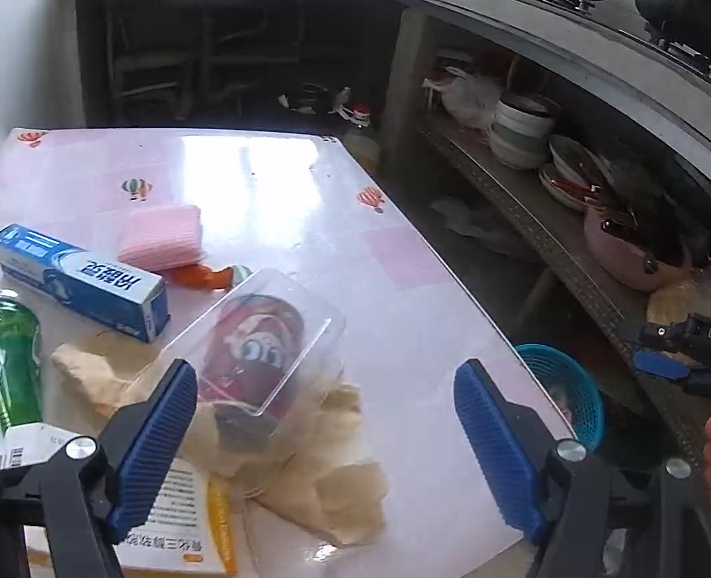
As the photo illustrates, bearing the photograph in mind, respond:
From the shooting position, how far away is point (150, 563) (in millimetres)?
143

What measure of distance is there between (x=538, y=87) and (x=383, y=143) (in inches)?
23.19

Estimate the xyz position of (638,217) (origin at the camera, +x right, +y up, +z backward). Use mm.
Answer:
(551, 125, -644)

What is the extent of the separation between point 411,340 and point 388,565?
7.65 inches

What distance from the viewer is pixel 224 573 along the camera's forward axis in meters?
0.159

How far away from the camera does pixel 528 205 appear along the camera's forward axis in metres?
0.806

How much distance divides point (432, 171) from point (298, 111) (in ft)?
1.581

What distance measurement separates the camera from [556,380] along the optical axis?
68.2 cm

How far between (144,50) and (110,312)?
4.816 feet

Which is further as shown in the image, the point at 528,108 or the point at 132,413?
the point at 528,108

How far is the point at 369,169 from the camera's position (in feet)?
4.033

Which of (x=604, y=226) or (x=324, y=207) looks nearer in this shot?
(x=324, y=207)

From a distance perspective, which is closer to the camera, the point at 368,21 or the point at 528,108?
the point at 528,108

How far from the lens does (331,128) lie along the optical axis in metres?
1.210

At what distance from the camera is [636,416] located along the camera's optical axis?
73.9cm

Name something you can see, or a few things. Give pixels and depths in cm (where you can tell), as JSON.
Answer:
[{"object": "clear plastic clamshell container", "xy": [267, 342]}, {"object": "pink table", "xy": [254, 189], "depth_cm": 48.3}, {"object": "small orange scrap", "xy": [204, 277], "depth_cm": 35.3}, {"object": "blue toothpaste box", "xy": [80, 279], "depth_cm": 26.8}, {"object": "green bottle", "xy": [0, 369], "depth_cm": 18.5}]

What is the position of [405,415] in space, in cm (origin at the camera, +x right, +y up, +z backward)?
(3.9, -9.7, -30.4)

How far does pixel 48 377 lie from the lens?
25.0cm
